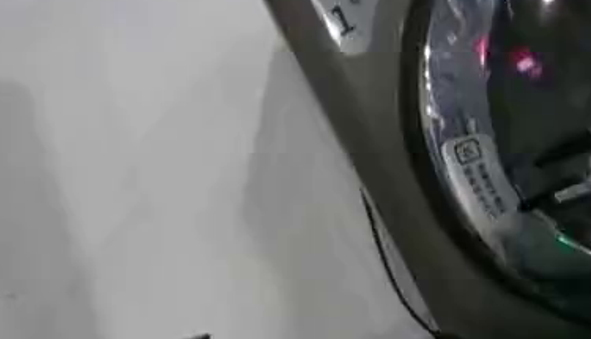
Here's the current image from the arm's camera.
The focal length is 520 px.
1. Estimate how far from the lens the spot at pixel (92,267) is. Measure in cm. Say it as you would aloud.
One hundred fifty centimetres.
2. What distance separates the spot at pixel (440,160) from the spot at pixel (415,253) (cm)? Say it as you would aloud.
Fourteen centimetres.
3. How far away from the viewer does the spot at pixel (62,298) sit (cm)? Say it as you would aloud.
One hundred fifty-one centimetres.
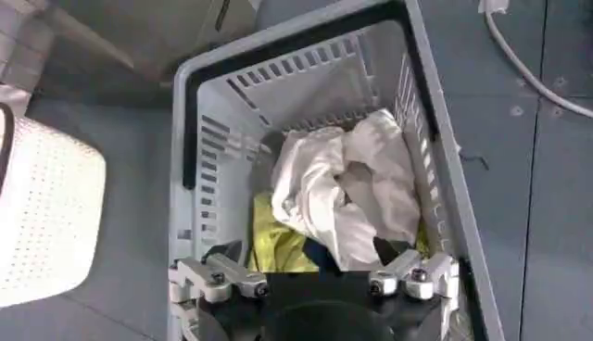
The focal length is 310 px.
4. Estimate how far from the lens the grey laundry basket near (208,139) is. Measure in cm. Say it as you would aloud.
Forty-one centimetres.
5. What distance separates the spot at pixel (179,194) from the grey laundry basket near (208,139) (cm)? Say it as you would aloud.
Nine centimetres.
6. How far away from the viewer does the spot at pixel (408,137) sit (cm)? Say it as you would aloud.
Forty centimetres.
